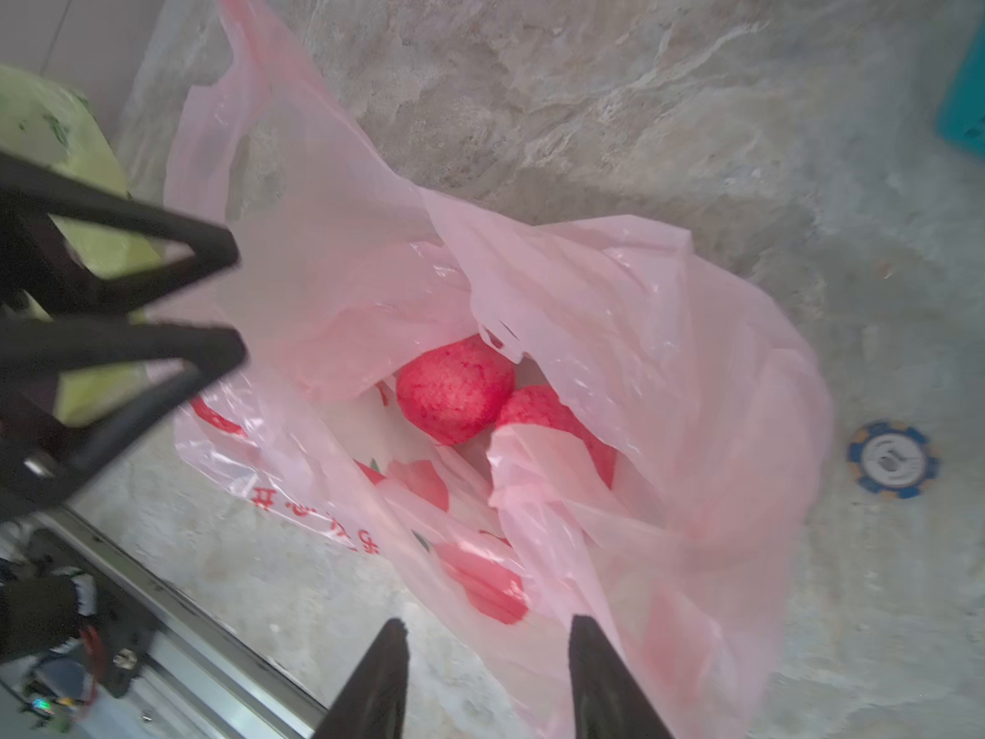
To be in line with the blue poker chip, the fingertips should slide 22.9 centimeters to the right.
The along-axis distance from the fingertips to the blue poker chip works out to 13.6 centimeters.
